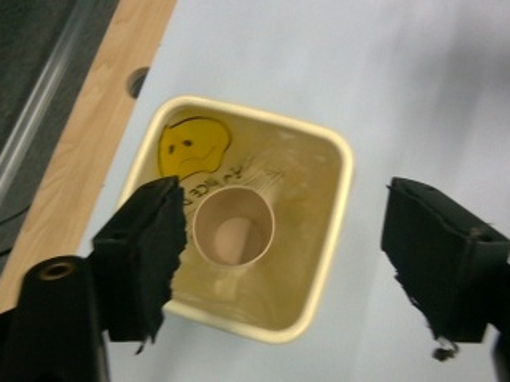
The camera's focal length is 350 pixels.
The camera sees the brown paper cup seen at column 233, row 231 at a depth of 38 cm.
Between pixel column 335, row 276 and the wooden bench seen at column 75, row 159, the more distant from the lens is the wooden bench seen at column 75, row 159.
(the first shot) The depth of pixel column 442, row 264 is 8 cm.
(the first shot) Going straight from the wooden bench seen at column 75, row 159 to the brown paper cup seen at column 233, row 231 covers 24 cm.
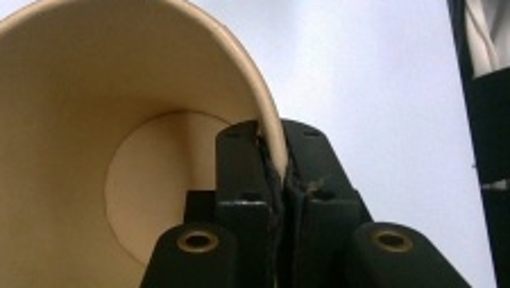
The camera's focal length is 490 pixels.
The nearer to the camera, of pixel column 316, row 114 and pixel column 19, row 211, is pixel column 19, row 211.
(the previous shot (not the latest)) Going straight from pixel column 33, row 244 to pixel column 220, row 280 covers 26 cm.
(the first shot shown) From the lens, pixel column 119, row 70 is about 48 cm away.
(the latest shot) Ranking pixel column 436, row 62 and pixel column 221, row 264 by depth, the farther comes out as pixel column 436, row 62.
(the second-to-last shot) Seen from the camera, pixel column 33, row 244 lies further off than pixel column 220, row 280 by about 7 cm.
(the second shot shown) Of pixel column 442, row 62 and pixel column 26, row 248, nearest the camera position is pixel column 26, row 248.
